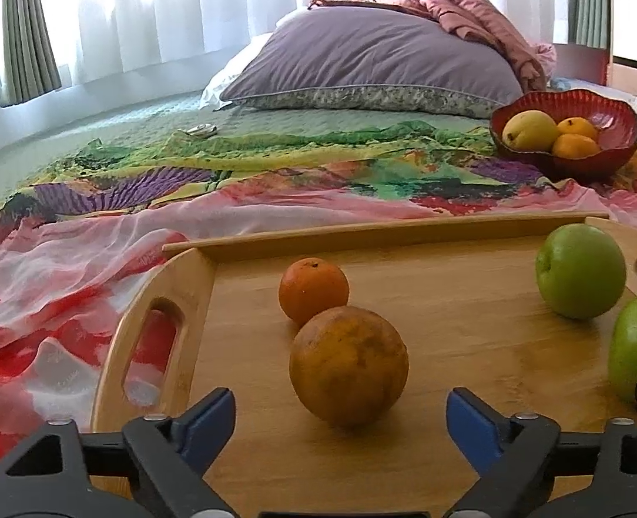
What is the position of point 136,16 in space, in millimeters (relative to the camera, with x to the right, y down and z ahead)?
(-680, -902, 1345)

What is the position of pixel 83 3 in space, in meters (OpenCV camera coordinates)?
(-0.894, -0.969, 1.268)

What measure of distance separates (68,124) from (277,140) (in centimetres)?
122.4

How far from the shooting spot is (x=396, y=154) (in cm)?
50.4

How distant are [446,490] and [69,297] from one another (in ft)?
0.92

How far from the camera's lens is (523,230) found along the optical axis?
12.85 inches

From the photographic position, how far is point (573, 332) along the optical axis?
0.22 m

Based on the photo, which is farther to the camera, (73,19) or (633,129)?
(73,19)

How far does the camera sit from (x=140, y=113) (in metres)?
1.22

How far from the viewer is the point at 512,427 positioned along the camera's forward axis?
0.311 ft

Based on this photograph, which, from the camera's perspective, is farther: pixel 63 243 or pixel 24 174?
pixel 24 174

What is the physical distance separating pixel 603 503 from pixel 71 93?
1889 millimetres

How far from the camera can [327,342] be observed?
173mm

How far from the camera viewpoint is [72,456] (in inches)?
2.85

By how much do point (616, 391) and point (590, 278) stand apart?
66 mm

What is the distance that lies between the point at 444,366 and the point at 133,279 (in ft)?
0.78

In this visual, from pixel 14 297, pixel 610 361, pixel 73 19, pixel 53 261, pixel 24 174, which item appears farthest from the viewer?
pixel 73 19

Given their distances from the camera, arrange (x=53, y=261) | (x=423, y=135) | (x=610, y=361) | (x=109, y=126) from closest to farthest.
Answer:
(x=610, y=361)
(x=53, y=261)
(x=423, y=135)
(x=109, y=126)

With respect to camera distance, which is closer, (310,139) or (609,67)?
(310,139)

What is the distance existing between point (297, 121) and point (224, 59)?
0.86m

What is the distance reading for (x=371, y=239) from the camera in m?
0.33

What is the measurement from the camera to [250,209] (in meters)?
0.39

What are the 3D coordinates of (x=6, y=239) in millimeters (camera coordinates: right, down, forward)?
(-367, -30, 419)
